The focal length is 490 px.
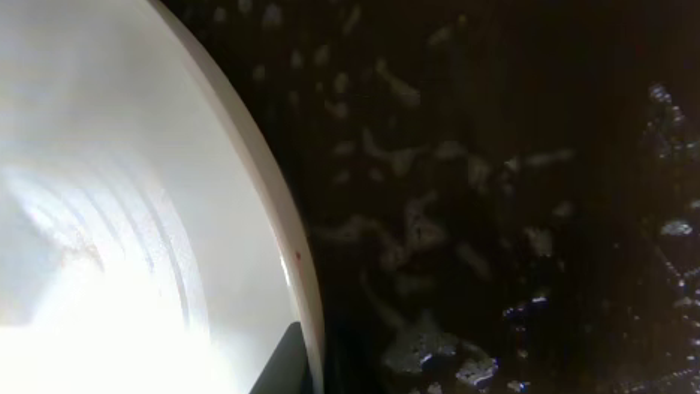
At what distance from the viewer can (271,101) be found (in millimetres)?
89

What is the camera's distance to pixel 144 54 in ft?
0.303

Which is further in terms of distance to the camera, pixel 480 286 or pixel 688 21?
pixel 480 286

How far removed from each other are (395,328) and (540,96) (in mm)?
47

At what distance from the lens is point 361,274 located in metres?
0.091

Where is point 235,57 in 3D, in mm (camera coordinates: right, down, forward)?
(-22, -26, 89)

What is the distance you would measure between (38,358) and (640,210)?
0.147m

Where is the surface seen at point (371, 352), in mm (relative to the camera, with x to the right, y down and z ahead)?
(4, 29, 94)

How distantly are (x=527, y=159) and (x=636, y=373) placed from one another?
3.5 centimetres

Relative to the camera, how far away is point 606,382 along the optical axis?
7.7cm

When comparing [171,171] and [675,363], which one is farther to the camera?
[171,171]

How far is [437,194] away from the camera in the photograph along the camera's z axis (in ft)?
0.263

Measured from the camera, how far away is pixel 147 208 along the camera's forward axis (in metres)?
0.103

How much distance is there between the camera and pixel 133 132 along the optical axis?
98 millimetres

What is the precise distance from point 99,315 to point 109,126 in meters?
0.049

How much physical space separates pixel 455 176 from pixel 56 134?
89 mm

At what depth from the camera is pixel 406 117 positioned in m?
0.079

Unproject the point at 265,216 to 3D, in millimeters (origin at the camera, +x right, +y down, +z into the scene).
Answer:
(-16, 4, 92)

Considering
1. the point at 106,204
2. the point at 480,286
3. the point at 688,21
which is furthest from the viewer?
the point at 106,204

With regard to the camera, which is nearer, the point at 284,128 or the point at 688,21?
the point at 688,21

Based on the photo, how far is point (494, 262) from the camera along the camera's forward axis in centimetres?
7.9

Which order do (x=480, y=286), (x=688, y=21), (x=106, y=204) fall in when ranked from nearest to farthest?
1. (x=688, y=21)
2. (x=480, y=286)
3. (x=106, y=204)

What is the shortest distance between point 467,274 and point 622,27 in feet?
0.139
